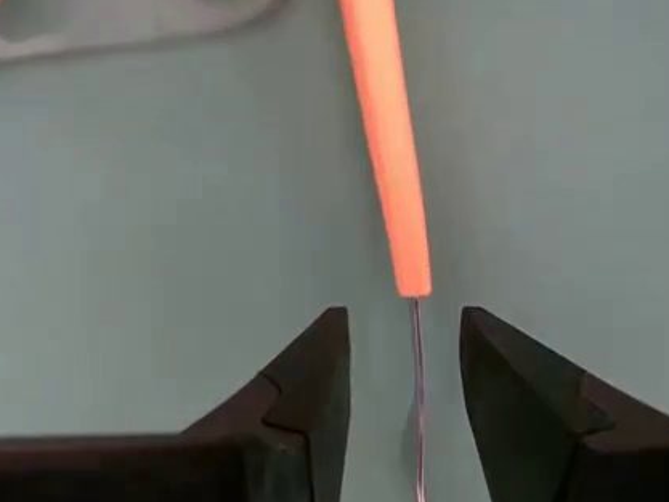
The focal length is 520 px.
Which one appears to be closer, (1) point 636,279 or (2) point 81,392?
(1) point 636,279

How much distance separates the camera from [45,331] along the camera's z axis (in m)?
0.157

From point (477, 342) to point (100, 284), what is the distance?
112 millimetres

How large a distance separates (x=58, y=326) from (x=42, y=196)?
0.126 feet

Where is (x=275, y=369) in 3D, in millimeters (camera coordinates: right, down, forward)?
(-9, 18, 78)

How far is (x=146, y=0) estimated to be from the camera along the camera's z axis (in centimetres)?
14.9

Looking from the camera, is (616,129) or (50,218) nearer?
(616,129)

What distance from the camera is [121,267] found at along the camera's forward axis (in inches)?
6.02

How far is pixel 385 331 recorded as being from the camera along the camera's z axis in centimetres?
14.4

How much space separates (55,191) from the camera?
15.4 cm

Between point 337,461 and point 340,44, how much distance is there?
10.7 centimetres

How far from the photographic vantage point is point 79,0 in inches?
5.96

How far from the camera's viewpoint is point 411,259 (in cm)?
12.8

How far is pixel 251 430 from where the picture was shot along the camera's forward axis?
6.1 centimetres

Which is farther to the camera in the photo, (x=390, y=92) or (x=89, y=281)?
(x=89, y=281)

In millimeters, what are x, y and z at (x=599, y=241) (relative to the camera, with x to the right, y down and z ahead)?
(71, -3, 136)

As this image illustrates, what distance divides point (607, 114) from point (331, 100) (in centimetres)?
7.4

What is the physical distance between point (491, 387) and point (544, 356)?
0.037 feet

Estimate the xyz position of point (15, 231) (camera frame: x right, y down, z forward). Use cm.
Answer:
(-9.4, -0.6, 15.6)

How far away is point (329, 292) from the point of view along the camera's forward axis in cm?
14.6
